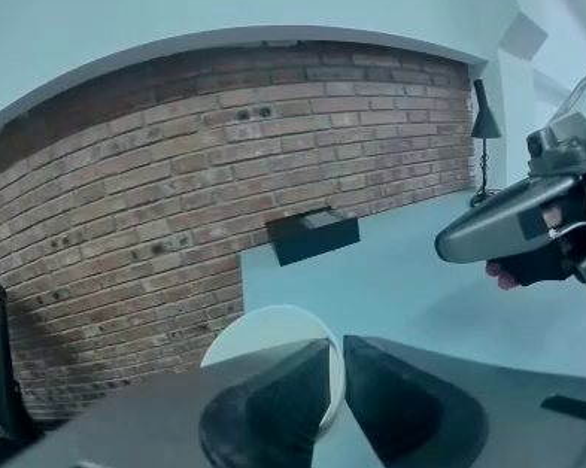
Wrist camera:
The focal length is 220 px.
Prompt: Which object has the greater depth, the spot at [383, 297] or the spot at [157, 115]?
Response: spot at [157, 115]

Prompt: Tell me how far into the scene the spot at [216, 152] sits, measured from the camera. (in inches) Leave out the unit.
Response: 27.8

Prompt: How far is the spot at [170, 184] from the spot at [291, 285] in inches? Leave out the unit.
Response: 20.2

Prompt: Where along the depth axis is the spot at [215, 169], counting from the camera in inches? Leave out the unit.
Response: 28.3

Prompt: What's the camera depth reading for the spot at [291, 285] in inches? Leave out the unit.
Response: 20.7

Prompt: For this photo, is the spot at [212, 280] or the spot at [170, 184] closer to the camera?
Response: spot at [170, 184]

